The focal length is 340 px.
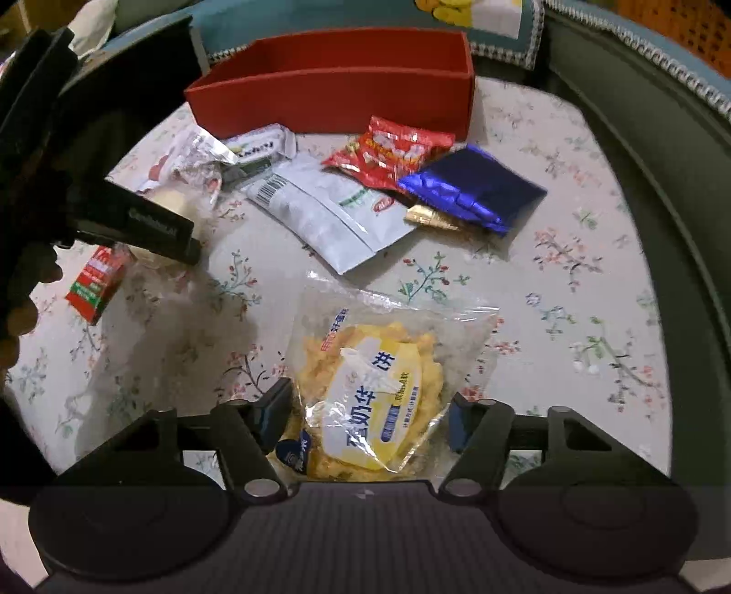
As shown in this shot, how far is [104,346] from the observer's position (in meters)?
0.201

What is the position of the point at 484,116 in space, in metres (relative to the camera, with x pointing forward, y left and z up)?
(0.305, -0.128, 0.202)

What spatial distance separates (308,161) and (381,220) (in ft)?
0.315

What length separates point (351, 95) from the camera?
258mm

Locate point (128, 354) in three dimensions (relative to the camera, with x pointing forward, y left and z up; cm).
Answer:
(19.7, 16.6, -3.3)

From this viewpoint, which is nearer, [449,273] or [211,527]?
[211,527]

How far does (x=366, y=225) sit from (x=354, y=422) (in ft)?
0.438

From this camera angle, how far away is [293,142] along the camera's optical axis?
11.30 inches

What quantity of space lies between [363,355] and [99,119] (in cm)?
65.7

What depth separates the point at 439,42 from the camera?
1.121ft

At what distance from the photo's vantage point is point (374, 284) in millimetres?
205

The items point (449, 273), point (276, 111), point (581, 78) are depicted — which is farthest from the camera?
point (581, 78)

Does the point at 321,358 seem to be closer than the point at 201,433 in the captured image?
No

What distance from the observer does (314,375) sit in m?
0.132

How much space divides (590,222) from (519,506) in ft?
0.824

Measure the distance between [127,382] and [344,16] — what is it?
0.669 meters

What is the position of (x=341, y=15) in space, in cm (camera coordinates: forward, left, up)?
(46.4, 4.1, 54.7)

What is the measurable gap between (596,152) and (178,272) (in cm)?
41.3

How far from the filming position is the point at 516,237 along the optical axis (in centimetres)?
21.6

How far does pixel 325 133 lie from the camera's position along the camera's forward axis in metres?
0.301

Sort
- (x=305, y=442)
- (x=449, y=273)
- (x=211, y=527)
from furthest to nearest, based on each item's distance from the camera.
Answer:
(x=449, y=273), (x=305, y=442), (x=211, y=527)

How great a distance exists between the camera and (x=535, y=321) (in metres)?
0.183

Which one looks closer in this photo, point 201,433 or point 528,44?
point 201,433
